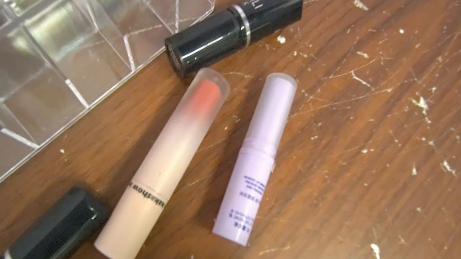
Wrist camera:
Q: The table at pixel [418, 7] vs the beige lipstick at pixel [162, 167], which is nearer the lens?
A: The beige lipstick.
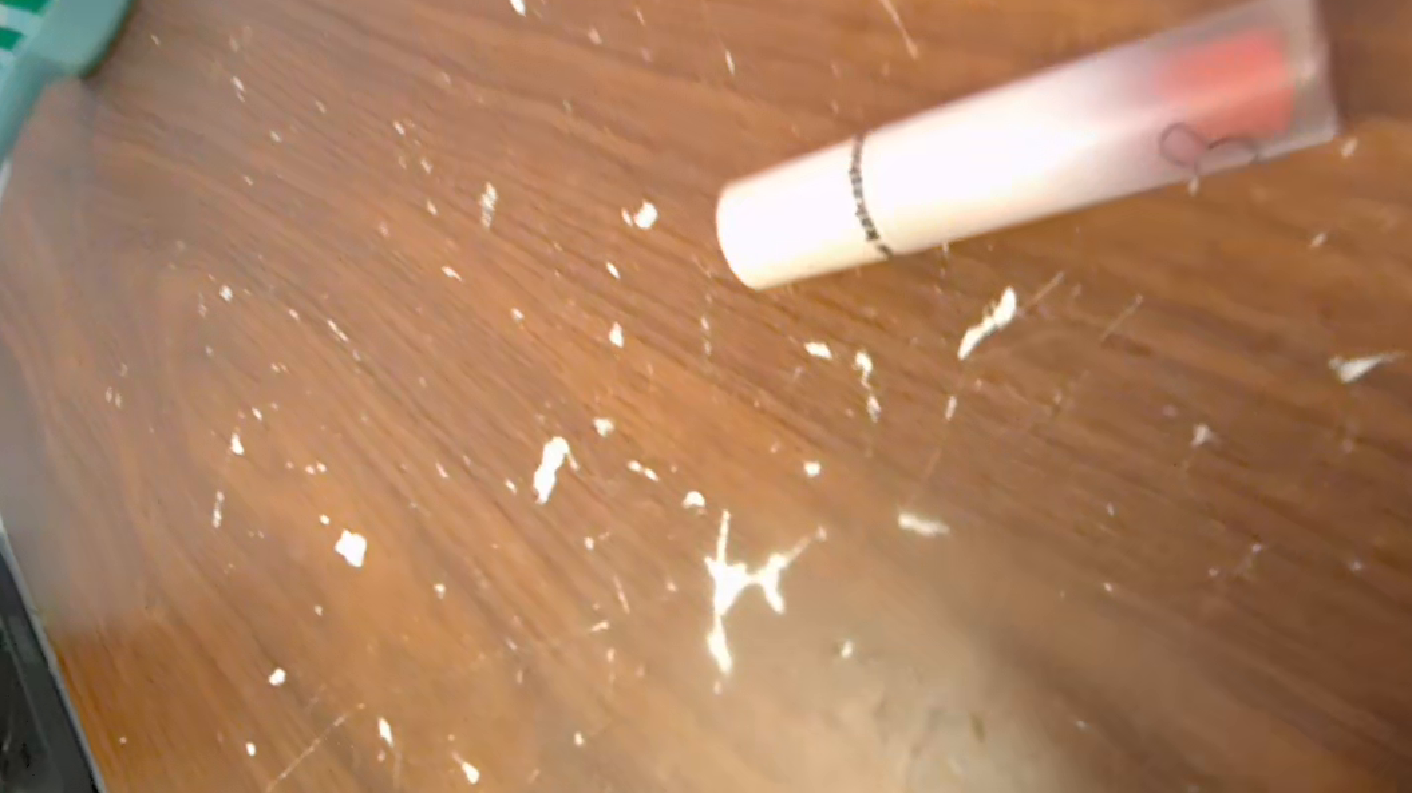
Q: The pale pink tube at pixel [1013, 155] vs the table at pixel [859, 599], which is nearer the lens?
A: The pale pink tube.
